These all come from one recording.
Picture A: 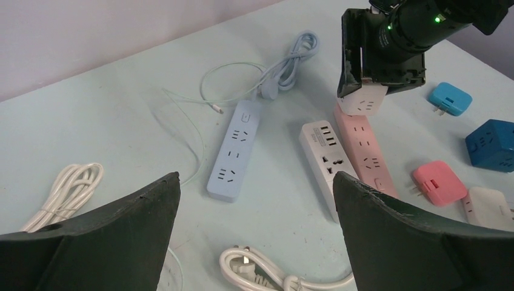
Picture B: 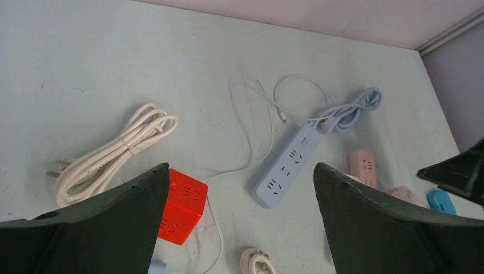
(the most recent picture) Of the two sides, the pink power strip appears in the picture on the right.
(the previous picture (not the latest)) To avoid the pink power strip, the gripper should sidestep left.
